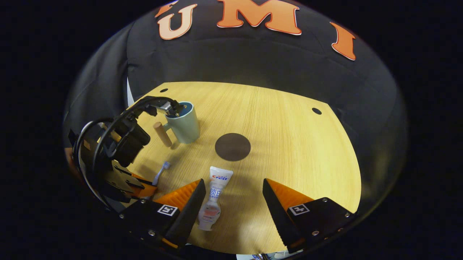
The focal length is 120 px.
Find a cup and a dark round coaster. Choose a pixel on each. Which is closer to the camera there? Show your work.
Cup: pixel (183, 125), depth ≈ 25.9 cm
Dark round coaster: pixel (232, 143), depth ≈ 31.5 cm
Comparison: 25.9 < 31.5
Closer to the camera: cup
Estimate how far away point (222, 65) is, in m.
0.53
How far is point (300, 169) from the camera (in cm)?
25.0
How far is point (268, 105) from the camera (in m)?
0.47
